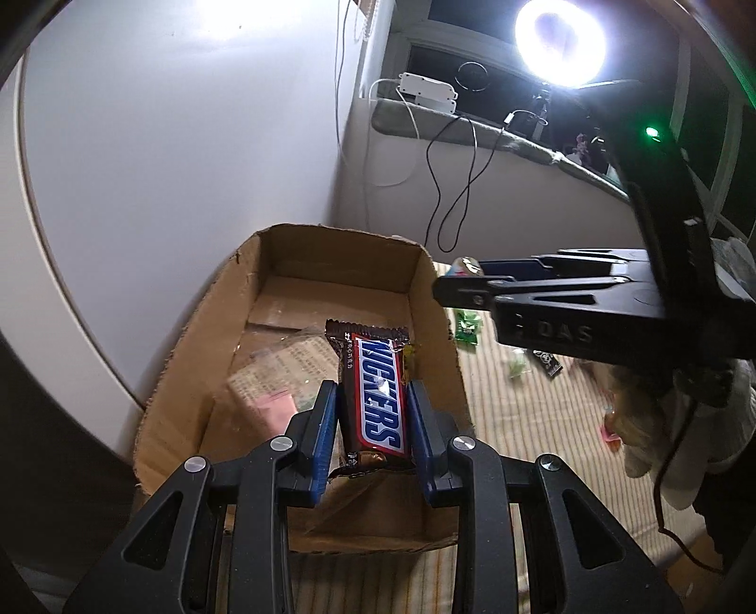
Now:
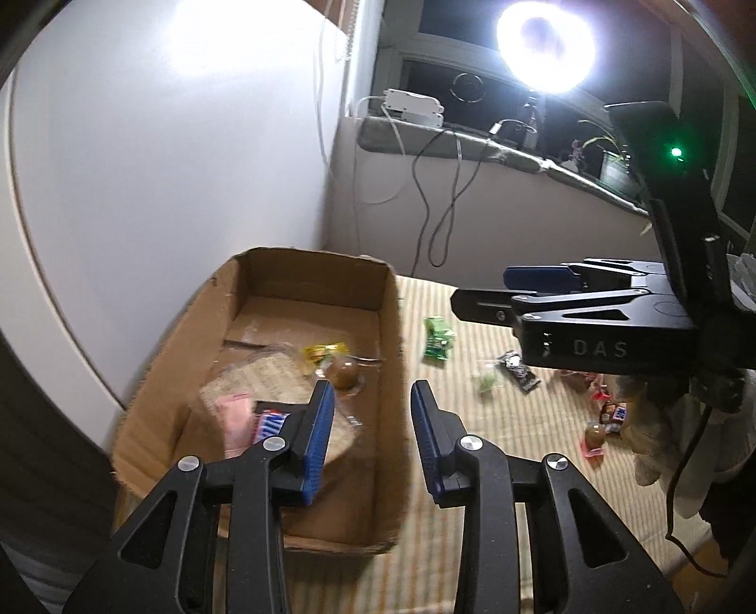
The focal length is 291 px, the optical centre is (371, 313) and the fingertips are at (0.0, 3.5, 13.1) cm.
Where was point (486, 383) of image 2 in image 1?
[516, 368]
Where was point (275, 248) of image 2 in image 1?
[301, 225]
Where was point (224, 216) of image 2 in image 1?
[246, 189]
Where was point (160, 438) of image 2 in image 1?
[184, 434]
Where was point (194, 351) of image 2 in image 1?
[215, 335]
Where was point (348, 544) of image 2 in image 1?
[398, 539]
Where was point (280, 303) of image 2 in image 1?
[304, 284]
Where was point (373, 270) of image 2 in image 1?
[405, 251]
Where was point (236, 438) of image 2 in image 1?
[274, 429]
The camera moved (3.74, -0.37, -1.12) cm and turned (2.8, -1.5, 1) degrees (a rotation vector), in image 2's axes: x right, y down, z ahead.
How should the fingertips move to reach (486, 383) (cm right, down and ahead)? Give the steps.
Match in image 1: (516, 368)
Lens distortion: too large to triangulate
Estimated depth ≈ 26.3 cm
Right of the camera ≈ 11.2 cm
Down from the camera ≈ 6.8 cm
From the fingertips = (right, down, depth) − fingertips = (11.2, 6.8, 26.3) − (0.0, 3.5, 13.1) = (11.2, 3.3, 13.2) cm
Would closing now pinch that exact spot? no
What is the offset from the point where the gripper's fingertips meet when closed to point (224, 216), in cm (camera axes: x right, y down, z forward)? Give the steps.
Match in image 1: (246, 189)
Lens distortion: too large to triangulate
Estimated depth ≈ 25.7 cm
Right of the camera ≈ -15.0 cm
Down from the camera ≈ -9.9 cm
From the fingertips = (right, down, depth) − fingertips = (-15.0, -9.9, 25.7) − (0.0, 3.5, 13.1) = (-15.0, -13.4, 12.6) cm
Would closing now pinch that exact spot? no
